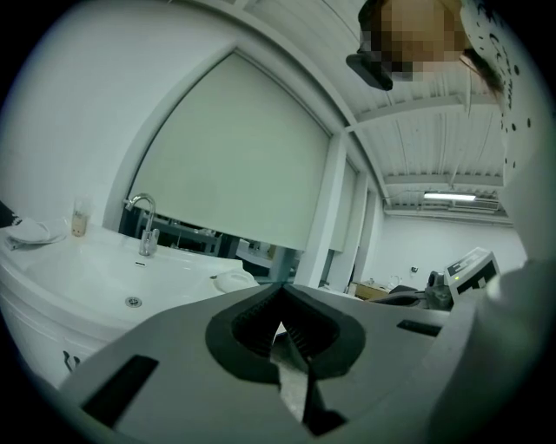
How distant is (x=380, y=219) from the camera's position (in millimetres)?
3190

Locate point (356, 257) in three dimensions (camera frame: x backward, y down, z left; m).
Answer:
(-2.621, 0.856, -1.728)

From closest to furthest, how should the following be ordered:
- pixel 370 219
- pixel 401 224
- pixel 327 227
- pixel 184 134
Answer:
pixel 184 134 < pixel 327 227 < pixel 370 219 < pixel 401 224

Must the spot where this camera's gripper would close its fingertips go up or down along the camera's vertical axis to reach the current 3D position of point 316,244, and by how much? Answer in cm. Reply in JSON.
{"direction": "down", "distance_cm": 21.0}

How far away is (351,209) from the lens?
218.3cm

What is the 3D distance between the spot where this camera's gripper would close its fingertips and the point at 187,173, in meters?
0.893

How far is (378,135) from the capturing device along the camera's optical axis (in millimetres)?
1614

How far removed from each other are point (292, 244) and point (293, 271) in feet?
2.753

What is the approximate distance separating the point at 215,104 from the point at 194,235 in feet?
3.966

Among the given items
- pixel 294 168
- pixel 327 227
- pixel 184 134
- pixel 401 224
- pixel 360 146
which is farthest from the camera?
pixel 401 224

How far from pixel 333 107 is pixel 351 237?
1.997 metres

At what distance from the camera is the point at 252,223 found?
100.9cm

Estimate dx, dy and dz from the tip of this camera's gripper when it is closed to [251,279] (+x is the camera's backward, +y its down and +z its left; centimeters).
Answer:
(-39.5, 19.3, 12.1)

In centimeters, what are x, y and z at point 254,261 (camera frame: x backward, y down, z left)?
(-171.8, 56.8, 32.7)

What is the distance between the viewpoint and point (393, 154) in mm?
1824

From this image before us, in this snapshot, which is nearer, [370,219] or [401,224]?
[370,219]

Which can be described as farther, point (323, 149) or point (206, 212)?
point (323, 149)

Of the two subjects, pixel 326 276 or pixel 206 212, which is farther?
pixel 326 276

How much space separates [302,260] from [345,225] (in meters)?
1.127

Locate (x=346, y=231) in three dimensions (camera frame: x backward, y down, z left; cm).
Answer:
(-210.7, 19.5, -115.2)

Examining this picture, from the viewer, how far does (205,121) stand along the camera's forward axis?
27.88 inches

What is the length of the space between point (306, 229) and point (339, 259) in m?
1.159

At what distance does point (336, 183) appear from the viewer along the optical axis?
1.483 m

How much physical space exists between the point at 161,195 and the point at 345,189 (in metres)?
2.290

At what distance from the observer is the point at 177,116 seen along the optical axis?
590 mm

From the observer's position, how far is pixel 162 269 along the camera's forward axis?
1.380 feet

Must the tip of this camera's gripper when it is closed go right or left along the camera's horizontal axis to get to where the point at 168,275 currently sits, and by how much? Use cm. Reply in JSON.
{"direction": "left", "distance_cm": 46.3}
